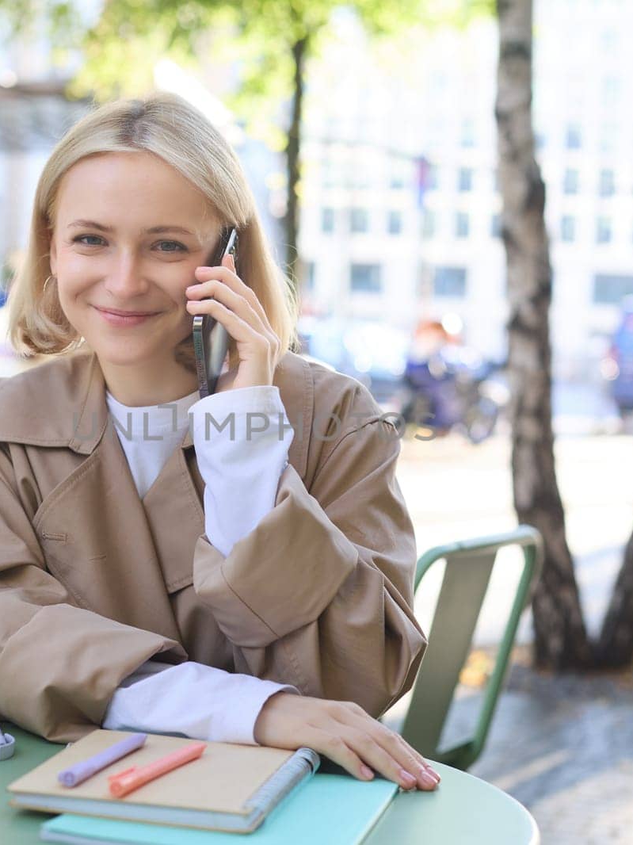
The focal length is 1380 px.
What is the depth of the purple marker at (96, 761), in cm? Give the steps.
Edges: (59, 784), (146, 737)
Physical size across the line of sight ≈ 10.6 cm
Size in the image = √((146 − 59)² + (784 − 737)²) = 99 px
Depth = focal length × physical size / size in the image = 1380 × 10.6 / 99 = 147.8 cm
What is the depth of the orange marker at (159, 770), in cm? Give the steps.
Edges: (108, 791), (203, 744)
Physical size across the line of sight ≈ 11.1 cm
Size in the image = √((203 − 108)² + (791 − 744)²) = 106 px
Depth = focal length × physical size / size in the image = 1380 × 11.1 / 106 = 144.5 cm
